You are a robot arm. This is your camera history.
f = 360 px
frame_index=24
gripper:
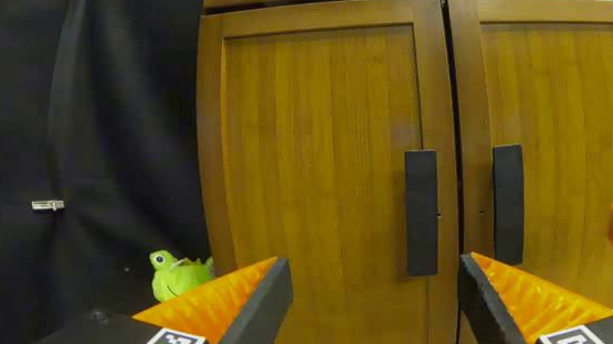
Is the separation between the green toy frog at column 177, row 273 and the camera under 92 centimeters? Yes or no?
yes
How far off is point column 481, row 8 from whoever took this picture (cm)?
That's 30.5 centimeters.
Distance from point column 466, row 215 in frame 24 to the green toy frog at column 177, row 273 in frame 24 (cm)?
Estimated: 45.7 centimeters.
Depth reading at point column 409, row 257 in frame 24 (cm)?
That's 33.3 centimeters.
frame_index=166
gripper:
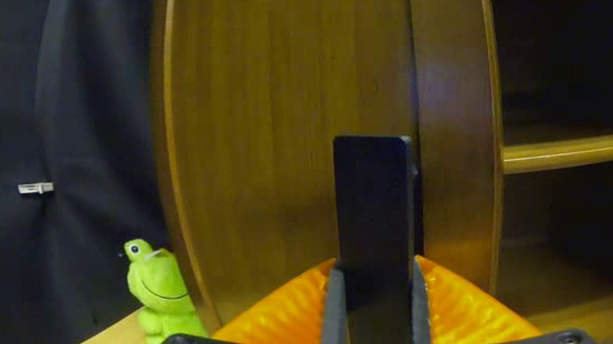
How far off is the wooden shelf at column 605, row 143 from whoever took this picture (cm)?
The camera is 23.6 centimeters from the wooden shelf at column 605, row 143.
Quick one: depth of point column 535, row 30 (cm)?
Around 48.6 centimeters.
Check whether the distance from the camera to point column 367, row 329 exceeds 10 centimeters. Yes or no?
yes
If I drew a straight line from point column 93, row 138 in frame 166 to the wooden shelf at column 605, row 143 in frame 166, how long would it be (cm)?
About 101.7 centimeters apart.
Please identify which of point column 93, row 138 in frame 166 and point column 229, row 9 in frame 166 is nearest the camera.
It looks like point column 229, row 9 in frame 166 is nearer.
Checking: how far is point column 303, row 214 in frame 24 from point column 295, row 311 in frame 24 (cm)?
About 15.2 centimeters.
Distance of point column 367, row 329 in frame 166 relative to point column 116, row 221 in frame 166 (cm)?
Close to 91.3 centimeters.
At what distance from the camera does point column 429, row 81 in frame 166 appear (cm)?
It's about 15.0 centimeters away.
